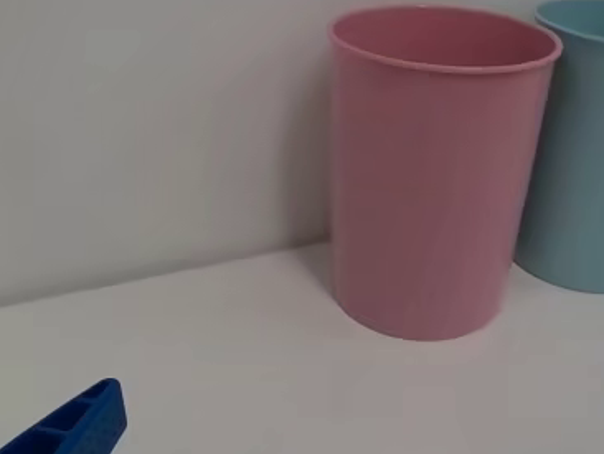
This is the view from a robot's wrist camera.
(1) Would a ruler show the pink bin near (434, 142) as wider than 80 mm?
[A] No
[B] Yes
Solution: B
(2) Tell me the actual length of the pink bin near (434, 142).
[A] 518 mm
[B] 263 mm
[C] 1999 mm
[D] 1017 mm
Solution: B
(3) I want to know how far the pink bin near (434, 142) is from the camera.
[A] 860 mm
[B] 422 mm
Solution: B
